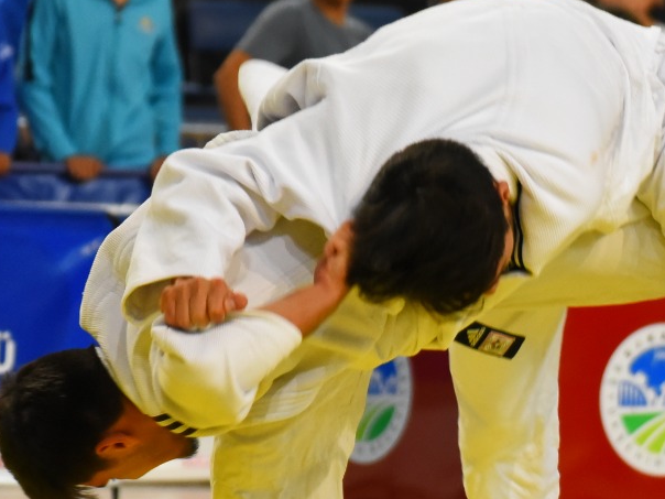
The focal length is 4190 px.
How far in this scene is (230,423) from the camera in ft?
20.2

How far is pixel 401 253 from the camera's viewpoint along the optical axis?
6.03 metres

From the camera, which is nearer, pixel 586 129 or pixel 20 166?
pixel 586 129

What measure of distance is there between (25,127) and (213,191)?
436 inches

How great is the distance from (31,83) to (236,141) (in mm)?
9126

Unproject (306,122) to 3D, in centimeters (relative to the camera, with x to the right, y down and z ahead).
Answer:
(-4, -20, 659)

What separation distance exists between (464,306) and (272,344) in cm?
40

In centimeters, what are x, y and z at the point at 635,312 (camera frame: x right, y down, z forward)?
(98, 20, 1350)

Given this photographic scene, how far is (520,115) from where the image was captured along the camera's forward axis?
21.6 feet

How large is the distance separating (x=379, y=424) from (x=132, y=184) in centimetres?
165

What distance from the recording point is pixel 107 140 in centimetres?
1589

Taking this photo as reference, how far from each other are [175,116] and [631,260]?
8.78 metres

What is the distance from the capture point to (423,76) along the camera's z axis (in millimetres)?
6648

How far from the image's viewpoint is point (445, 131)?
650cm

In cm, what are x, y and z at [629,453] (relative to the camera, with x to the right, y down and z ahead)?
(96, 66, 1357)

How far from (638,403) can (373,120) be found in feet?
23.3

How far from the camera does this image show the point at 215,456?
7.12 m

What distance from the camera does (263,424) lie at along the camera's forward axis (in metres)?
6.80

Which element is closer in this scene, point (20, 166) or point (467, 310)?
point (467, 310)

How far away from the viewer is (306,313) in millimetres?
6109
